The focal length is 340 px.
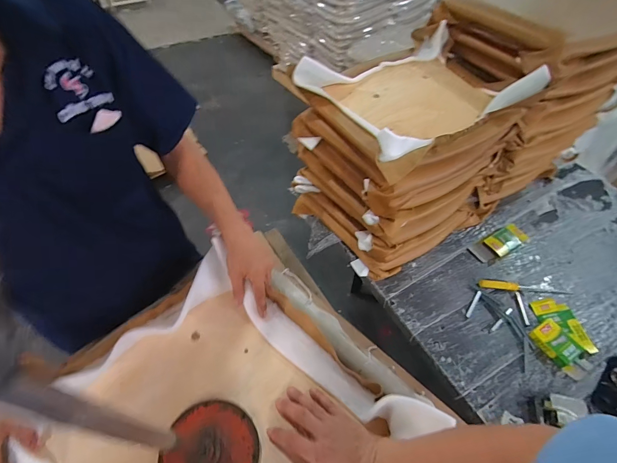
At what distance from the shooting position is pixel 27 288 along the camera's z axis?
51.3 centimetres

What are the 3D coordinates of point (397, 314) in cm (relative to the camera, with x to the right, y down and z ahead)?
(26.5, 25.0, 101.6)

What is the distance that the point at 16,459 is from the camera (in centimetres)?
48.8

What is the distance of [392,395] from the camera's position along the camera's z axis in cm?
52.4

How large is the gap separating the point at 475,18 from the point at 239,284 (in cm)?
96.1

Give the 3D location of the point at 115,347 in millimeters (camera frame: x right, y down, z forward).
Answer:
(-320, 192, 561)

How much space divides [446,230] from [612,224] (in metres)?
0.61

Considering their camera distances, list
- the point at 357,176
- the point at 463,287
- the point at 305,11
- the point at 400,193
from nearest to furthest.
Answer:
the point at 400,193, the point at 357,176, the point at 463,287, the point at 305,11

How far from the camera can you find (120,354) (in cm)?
56.1

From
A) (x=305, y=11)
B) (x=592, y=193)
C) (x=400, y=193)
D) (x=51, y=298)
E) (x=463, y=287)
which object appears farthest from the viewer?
(x=305, y=11)

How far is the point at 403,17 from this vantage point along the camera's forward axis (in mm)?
2397

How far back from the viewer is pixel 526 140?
3.306 ft

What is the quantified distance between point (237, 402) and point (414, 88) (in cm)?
87.5

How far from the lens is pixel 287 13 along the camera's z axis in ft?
8.03

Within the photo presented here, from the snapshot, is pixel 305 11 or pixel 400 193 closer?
pixel 400 193

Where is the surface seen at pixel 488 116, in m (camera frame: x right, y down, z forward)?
(0.441, -0.283, 0.834)

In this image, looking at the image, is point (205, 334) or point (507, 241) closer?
point (205, 334)

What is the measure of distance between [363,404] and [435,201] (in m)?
0.65

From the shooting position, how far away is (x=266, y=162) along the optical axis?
2.55m

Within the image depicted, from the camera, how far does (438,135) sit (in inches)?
31.75

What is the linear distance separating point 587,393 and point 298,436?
0.81 meters

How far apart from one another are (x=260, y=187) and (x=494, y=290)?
1.47 m

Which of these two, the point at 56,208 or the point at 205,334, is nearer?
the point at 56,208
